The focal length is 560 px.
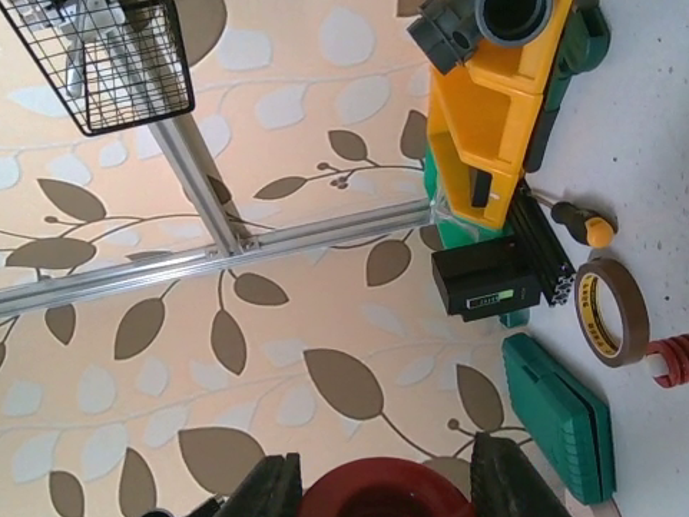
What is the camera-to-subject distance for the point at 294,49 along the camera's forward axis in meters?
0.637

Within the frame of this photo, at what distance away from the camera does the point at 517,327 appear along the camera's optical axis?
0.815 meters

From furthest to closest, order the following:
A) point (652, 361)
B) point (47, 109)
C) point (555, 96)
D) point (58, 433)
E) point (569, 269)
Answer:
point (58, 433) > point (47, 109) > point (569, 269) > point (555, 96) > point (652, 361)

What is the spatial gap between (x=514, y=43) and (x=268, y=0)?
275mm

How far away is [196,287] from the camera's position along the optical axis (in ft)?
3.119

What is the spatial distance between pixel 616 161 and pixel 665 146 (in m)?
0.068

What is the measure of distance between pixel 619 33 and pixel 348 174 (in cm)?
48.2

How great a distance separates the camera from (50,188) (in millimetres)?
760

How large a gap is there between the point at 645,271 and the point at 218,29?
479 mm

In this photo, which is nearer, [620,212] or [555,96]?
[620,212]

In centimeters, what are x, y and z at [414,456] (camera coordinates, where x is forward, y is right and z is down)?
(77.9, 10.1, 28.2)

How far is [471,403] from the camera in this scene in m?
0.806

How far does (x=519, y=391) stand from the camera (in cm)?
71.8

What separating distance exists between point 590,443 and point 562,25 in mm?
405

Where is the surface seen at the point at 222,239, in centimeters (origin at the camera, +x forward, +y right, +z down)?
(90.1, -19.3, -2.9)

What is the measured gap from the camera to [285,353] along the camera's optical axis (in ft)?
2.876

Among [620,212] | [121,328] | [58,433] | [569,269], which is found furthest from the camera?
[121,328]

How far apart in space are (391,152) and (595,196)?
374 millimetres

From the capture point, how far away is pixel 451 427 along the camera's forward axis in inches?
31.18

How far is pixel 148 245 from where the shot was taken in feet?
3.017

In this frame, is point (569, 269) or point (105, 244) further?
point (105, 244)

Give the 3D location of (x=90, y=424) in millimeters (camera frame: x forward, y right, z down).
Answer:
(860, -388, 255)

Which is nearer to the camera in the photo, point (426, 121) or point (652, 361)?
point (652, 361)
